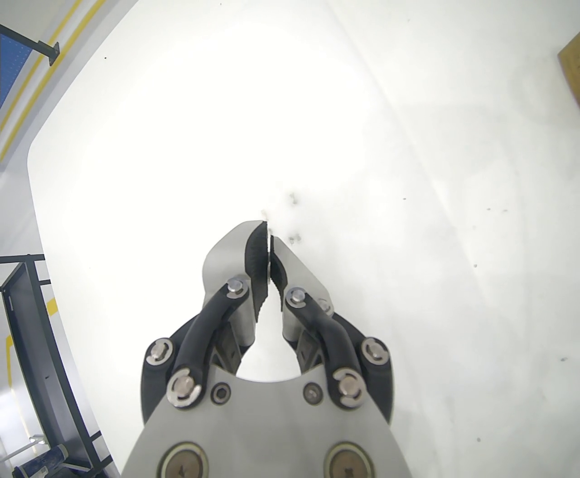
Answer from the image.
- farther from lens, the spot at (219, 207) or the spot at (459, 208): the spot at (219, 207)
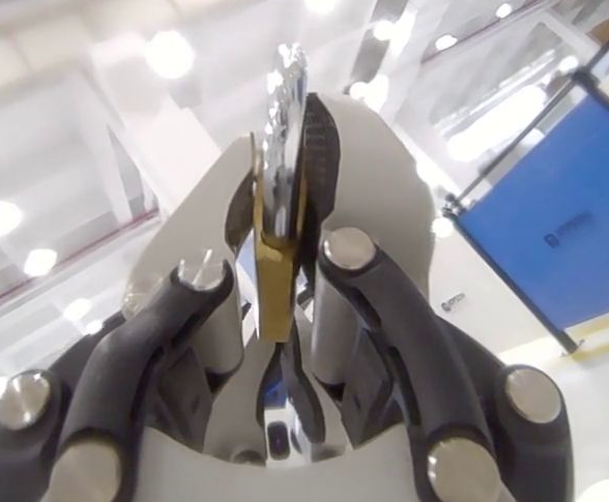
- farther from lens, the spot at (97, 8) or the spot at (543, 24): the spot at (543, 24)
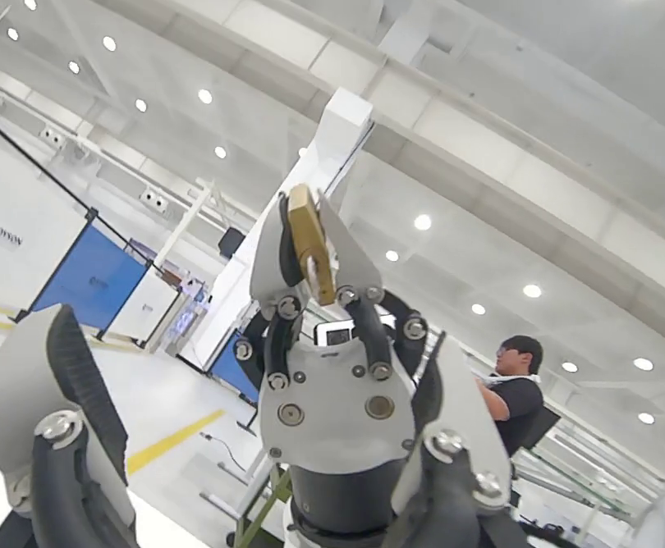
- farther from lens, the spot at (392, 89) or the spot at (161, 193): the spot at (161, 193)
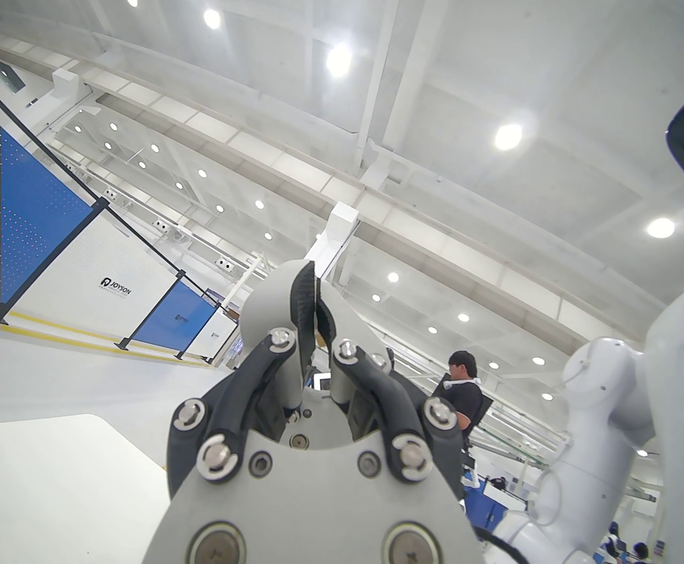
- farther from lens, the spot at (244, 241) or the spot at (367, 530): the spot at (244, 241)
